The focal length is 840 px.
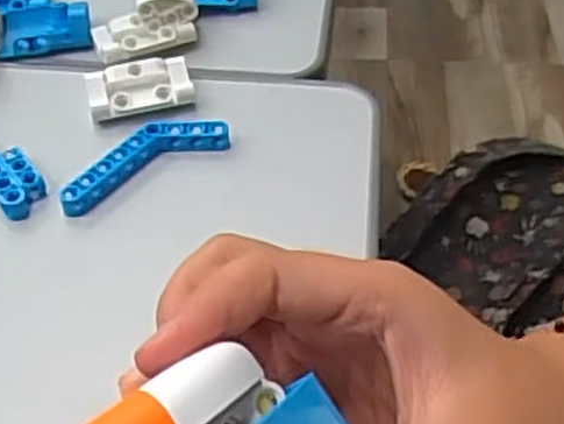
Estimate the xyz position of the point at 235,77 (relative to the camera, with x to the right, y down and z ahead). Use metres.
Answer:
(-0.024, -0.070, 0.427)

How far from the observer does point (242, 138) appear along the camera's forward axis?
1.300ft

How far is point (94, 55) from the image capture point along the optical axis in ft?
1.445

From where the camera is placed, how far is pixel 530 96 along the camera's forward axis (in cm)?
131.3

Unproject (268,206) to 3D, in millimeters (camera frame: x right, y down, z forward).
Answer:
(-6, -4, 384)

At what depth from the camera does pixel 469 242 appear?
967 mm

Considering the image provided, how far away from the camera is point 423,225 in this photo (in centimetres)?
97.7

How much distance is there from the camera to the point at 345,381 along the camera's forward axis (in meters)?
0.255

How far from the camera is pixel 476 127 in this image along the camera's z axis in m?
1.363

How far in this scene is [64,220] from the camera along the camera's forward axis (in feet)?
1.190

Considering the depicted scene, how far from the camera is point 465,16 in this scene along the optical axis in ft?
4.834

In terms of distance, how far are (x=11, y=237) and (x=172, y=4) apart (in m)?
0.152

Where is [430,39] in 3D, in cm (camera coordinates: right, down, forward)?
(26.0, -30.3, 143.4)

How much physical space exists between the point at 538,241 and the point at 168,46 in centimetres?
61.3
